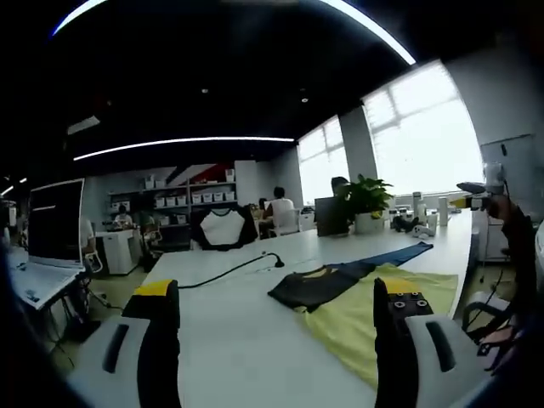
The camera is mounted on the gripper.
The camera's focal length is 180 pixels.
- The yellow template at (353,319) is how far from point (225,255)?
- Approx. 2.5 feet.
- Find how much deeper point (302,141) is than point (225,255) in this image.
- Approx. 11.9 feet.
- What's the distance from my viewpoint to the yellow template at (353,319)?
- Approx. 0.9 feet.
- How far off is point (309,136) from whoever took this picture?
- Approx. 13.9 feet.
